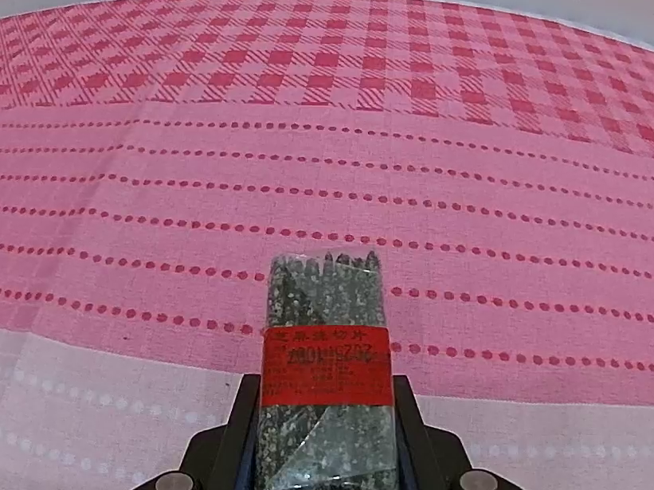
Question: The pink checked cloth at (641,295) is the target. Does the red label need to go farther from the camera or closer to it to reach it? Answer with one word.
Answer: farther

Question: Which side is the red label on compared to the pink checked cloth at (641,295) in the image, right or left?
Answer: left

